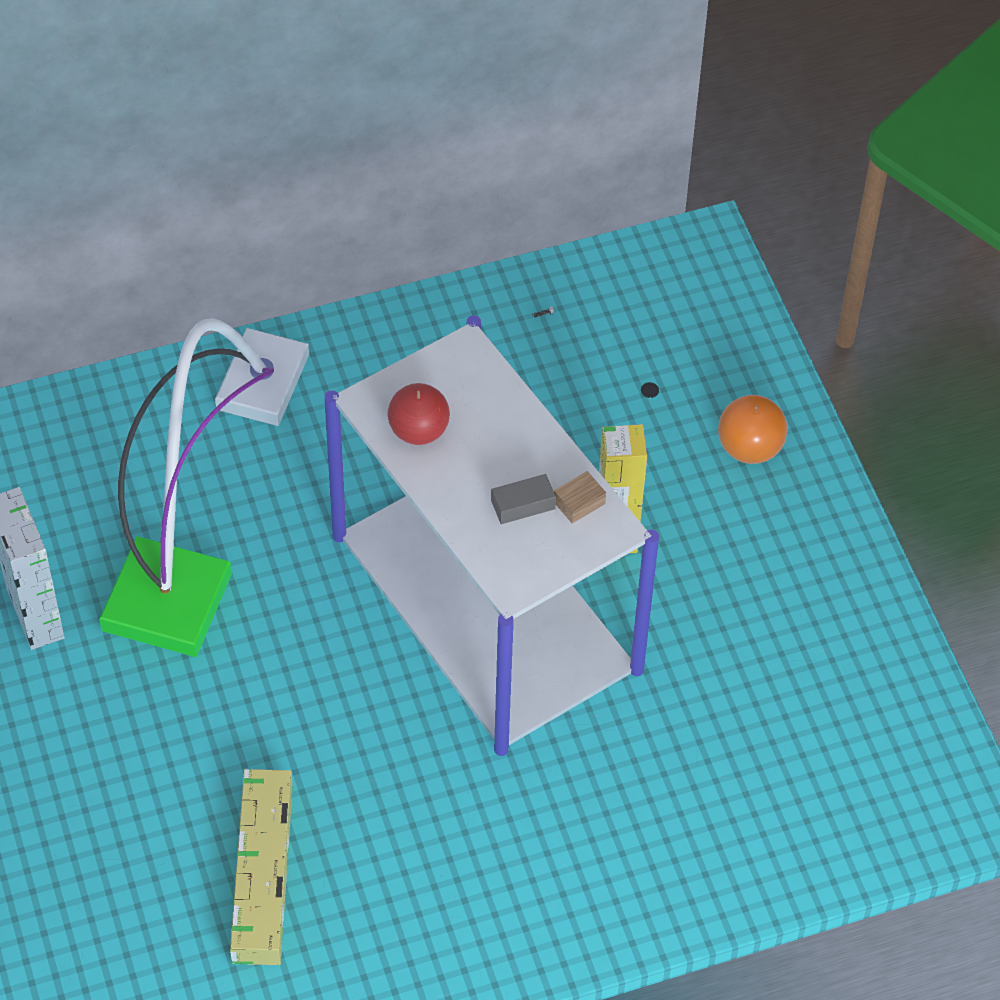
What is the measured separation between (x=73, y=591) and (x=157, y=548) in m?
0.105

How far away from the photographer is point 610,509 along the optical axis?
2.958 metres

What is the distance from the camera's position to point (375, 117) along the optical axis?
11.266 ft

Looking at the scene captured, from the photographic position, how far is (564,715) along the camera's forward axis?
3136mm

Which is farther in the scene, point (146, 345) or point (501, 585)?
point (146, 345)

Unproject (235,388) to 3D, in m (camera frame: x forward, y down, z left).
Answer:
(3.335, -0.128, 0.304)

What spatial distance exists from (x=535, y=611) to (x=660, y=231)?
1.847 feet

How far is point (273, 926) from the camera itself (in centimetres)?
295.3

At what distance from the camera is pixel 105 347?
362.5cm

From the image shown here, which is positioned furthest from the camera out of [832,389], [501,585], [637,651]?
[832,389]

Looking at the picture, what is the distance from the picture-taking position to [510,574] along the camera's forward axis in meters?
2.913

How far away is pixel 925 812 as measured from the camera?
307.8 cm

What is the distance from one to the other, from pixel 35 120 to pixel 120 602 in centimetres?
55.2

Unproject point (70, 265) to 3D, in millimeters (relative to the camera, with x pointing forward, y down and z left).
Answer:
(3473, -280, 513)

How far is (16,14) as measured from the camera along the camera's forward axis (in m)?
3.104

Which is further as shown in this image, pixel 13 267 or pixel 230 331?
pixel 13 267

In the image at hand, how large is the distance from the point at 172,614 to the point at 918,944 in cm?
125.1

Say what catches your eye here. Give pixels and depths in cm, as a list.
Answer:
- box (261, 867): 298.9 cm
